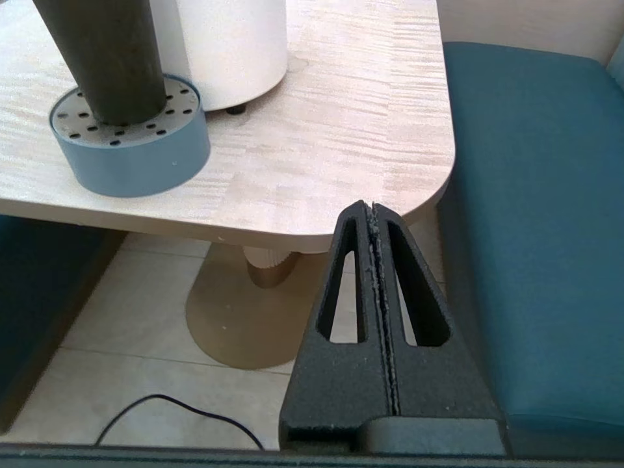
Operator: I'd like the distance from the camera to pixel column 222, row 381. Roughly is fine. Reply in plain English.
Robot: Pixel column 222, row 381 sits about 36 in away.
Operator: What distance is pixel column 94, row 149 from the camera at? Roughly is fine. Reply in plain English.
Robot: About 12 in.
Operator: how far pixel column 94, row 149 from pixel column 498, row 90
Roughly is fine. Reply in plain English.
Robot: Approximately 37 in.
Operator: Depth to pixel column 498, row 90, please. Roughly is fine. Reply in plain English.
Robot: The depth is 39 in.
Operator: Compute the depth of pixel column 266, row 43 in camera coordinates. Roughly is fine. Reply in plain English.
Robot: I'd say 16 in.
Operator: Could you estimate how far pixel column 9, row 71 is from the camera? Roughly is fine. Reply in plain English.
Robot: It's 20 in away.
Operator: distance camera pixel column 150, row 155
Roughly is fine. Reply in plain English.
Robot: I'd estimate 13 in.
